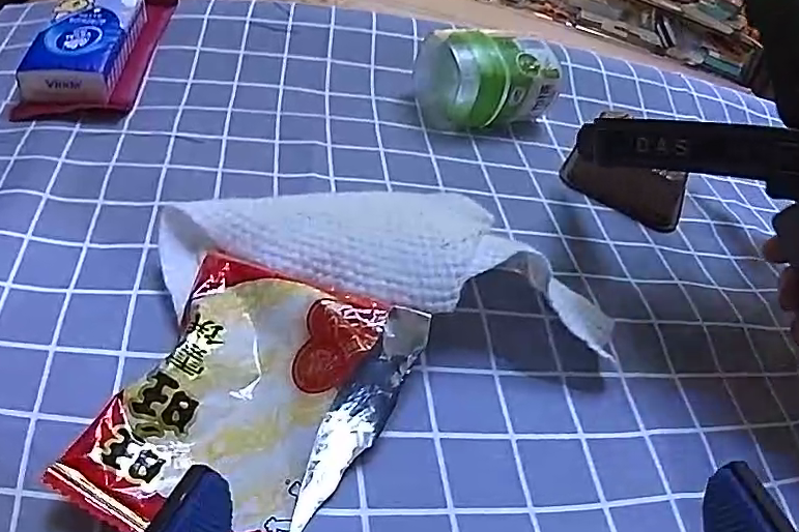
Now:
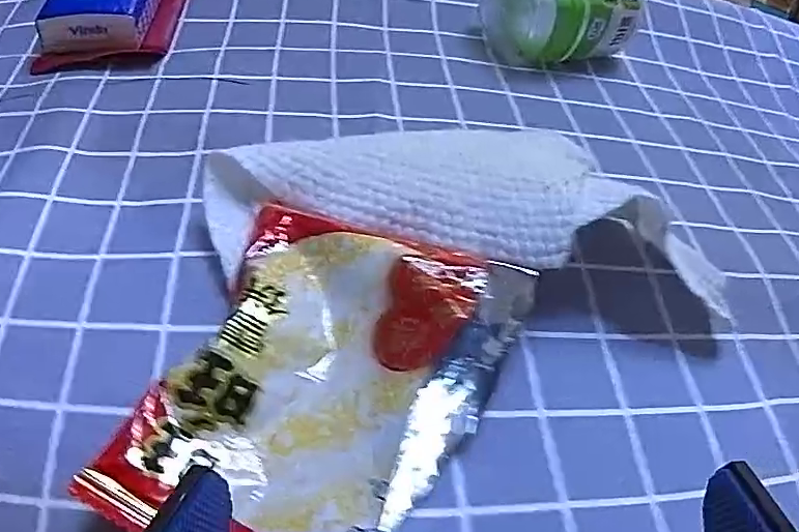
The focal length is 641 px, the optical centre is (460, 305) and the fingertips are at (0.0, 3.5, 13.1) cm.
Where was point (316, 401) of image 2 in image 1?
[246, 416]
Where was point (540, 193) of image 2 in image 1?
[440, 248]
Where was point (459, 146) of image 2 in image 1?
[378, 207]
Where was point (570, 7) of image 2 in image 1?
[492, 78]
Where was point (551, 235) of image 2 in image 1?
[446, 284]
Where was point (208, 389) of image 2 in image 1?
[158, 403]
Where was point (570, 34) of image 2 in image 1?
[492, 102]
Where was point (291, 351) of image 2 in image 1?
[226, 375]
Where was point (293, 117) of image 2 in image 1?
[239, 174]
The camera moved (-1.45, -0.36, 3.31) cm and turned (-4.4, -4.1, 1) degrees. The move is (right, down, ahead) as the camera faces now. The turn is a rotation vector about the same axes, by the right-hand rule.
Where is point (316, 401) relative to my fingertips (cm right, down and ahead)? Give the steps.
Same point in image 1: (246, 416)
Lens distortion: too large to triangulate
Depth ≈ 14.5 cm
Right of the camera = (x − centre x) × depth / focal length = (316 − 460) × 14.5 / 641 = -3.3 cm
Down from the camera = (y − centre y) × depth / focal length = (401 − 305) × 14.5 / 641 = 2.2 cm
Offset = (right, down, depth) − fingertips = (-3.3, 2.2, 14.5) − (0.0, 3.5, 13.1) = (-3.3, -1.3, 1.4) cm
Would the fingertips close on that exact spot? no
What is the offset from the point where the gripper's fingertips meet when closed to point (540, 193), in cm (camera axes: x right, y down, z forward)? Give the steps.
Same point in image 1: (440, 248)
Lens distortion: small
With the camera's turn undone = (440, 248) rotated by (4.4, 4.1, -1) degrees = (485, 198)
Parallax in x = 485 − 540 = -55 px
Pixels from centre = 485 − 460 = 25 px
Depth = (focal length × move right − pixels from centre × move ahead) / parallax = (641 × (-1.45) − 25 × 3.31) / (-55) = (-929.45 − 82.75) / (-55) = -1012.2 / (-55) = 18.4 cm
Right of the camera = (x − centre x) × depth / focal length = (540 − 460) × 18.4 / 641 = 2.3 cm
Down from the camera = (y − centre y) × depth / focal length = (193 − 305) × 18.4 / 641 = -3.2 cm
Offset = (right, down, depth) − fingertips = (2.3, -3.2, 18.4) − (0.0, 3.5, 13.1) = (2.3, -6.7, 5.3) cm
Would the fingertips close on that exact spot? no
